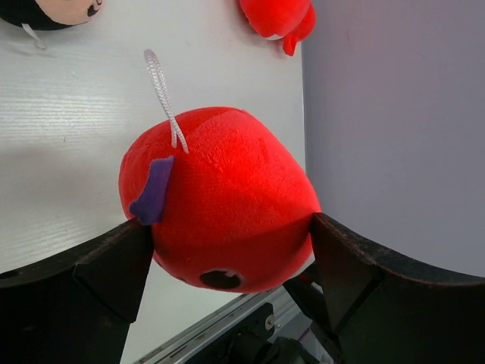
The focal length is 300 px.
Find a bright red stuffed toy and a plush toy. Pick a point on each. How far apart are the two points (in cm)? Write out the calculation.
Bright red stuffed toy: at (228, 202), depth ≈ 12.5 cm
Plush toy: at (276, 19), depth ≈ 42.2 cm
Gap across the image ≈ 25.2 cm
Depth gap = 42.2 − 12.5 = 29.7 cm
Distance = √(gap across the image² + depth gap²) = √(25.2² + 29.7²) = 39.0 cm
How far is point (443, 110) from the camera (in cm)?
49.1
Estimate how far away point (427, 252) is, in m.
0.547
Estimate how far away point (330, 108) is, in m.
0.626
